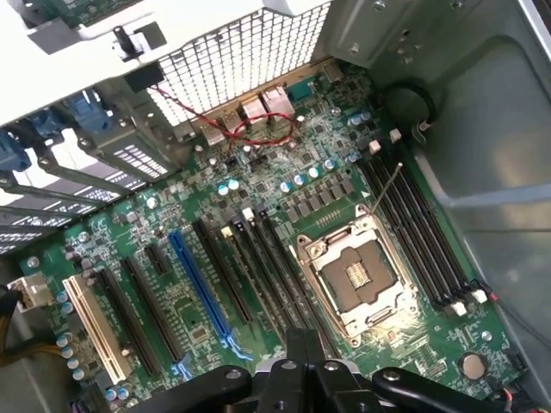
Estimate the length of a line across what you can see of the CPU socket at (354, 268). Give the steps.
Physical size ~ 8.3 cm
Edge pixels: (333, 231), (383, 320)
Size in pixels = sqrt((383 - 333)**2 + (320 - 231)**2) = 102 px
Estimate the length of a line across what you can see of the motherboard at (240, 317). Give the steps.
Physical size ~ 30.7 cm
Edge pixels: (103, 391), (440, 211)
Size in pixels = sqrt((440 - 103)**2 + (391 - 211)**2) = 382 px
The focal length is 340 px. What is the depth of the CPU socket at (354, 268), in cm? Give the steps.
Depth = focal length * physical size / size in pixels = 340 * 8.3 / 102 = 27.7 cm
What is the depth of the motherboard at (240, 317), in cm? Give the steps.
Depth = focal length * physical size / size in pixels = 340 * 30.7 / 382 = 27.3 cm
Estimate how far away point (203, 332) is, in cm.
26.7
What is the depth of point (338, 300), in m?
0.275
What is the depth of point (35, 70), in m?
0.121
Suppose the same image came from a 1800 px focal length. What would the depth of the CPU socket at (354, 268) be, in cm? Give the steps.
Depth = focal length * physical size / size in pixels = 1800 * 8.3 / 102 = 146.5 cm
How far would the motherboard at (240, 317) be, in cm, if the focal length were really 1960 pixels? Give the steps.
Depth = focal length * physical size / size in pixels = 1960 * 30.7 / 382 = 157.5 cm
